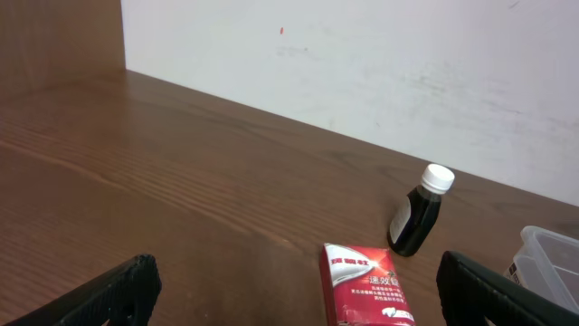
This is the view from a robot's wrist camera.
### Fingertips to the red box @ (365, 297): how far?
184 millimetres in a straight line.

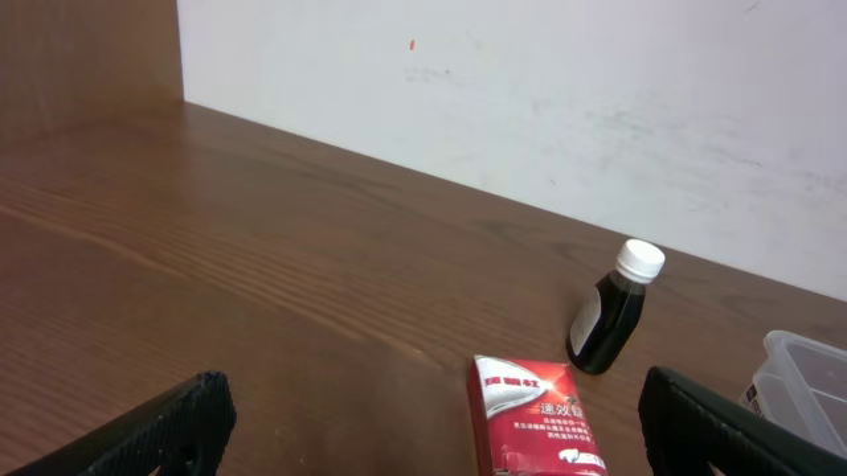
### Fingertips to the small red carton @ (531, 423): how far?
187 millimetres in a straight line.

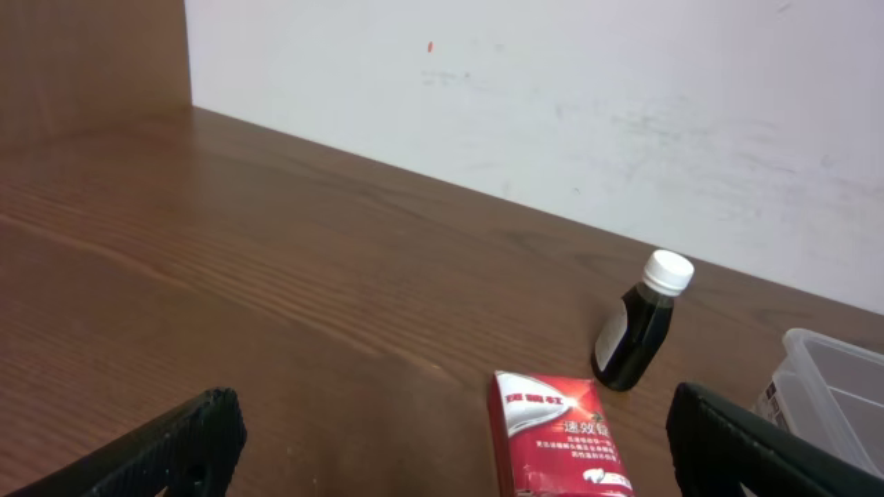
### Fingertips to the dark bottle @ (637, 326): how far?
273 millimetres in a straight line.

